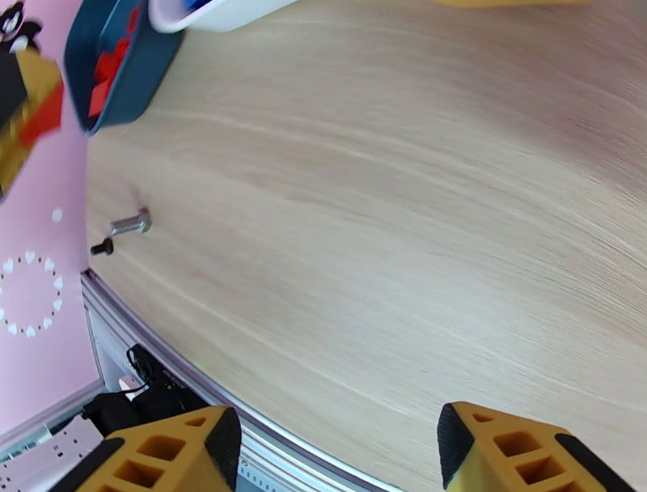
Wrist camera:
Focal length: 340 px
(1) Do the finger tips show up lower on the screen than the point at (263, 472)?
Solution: no
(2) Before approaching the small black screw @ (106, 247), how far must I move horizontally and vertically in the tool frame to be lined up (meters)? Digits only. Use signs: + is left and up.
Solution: [+0.316, -0.084]
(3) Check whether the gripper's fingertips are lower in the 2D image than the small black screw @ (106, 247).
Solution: yes
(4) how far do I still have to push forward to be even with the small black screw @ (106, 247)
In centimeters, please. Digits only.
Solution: 29.3
